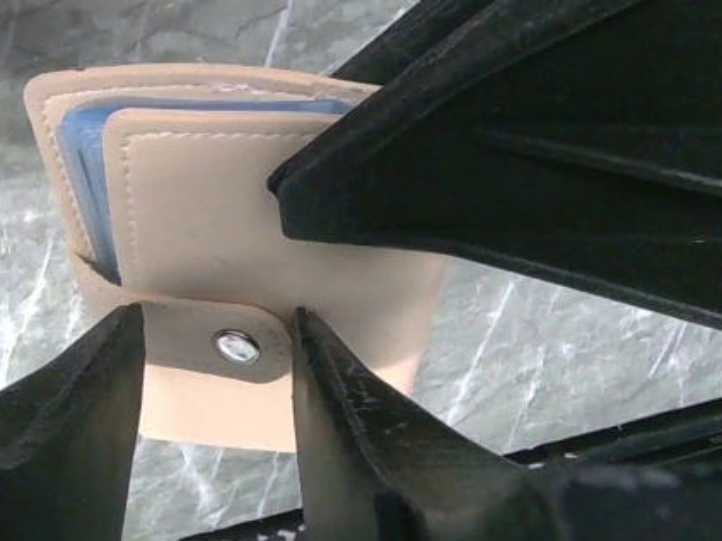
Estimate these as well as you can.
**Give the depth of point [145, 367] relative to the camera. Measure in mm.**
about 157 mm

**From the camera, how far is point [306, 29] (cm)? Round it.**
about 23 cm

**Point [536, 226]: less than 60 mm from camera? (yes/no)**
no

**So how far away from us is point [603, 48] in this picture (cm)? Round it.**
about 10 cm

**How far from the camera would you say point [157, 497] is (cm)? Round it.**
about 27 cm

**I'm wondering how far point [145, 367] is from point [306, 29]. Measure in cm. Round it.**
about 12 cm

